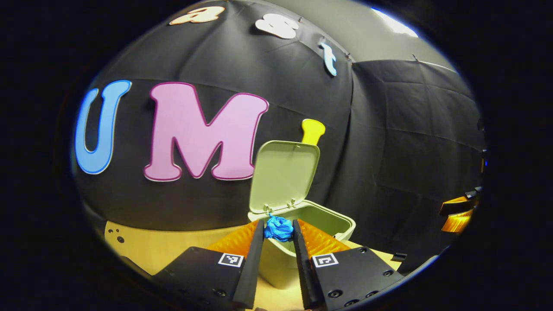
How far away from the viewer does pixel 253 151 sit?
1.481ft

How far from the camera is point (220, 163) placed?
0.39 metres

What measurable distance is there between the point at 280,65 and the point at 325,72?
1.149 ft

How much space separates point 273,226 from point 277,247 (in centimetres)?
10.5

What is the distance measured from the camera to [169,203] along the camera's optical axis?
32.0 cm

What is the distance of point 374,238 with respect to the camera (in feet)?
1.89

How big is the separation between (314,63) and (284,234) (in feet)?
2.59

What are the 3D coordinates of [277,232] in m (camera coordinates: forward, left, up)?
(0.119, 0.000, -0.081)

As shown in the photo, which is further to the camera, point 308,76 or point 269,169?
point 308,76

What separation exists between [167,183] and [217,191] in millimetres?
166

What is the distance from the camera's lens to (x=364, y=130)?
0.79 meters

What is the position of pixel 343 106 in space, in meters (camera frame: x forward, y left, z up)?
(0.771, -0.432, 0.398)

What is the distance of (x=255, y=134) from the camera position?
17.40 inches

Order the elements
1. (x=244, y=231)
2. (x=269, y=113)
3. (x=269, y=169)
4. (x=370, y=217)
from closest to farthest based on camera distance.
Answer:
(x=244, y=231) → (x=269, y=169) → (x=269, y=113) → (x=370, y=217)

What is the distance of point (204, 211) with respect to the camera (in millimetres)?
403

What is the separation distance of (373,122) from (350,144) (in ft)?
0.84

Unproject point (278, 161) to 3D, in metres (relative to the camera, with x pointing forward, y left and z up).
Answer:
(0.315, -0.003, -0.004)

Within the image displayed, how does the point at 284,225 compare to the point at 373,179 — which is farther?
the point at 373,179

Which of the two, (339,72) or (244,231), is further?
(339,72)

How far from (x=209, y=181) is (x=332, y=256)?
0.41 metres

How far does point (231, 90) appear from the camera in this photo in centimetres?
35.1

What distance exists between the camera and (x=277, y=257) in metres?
0.19

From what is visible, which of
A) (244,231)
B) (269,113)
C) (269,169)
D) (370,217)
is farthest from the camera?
(370,217)
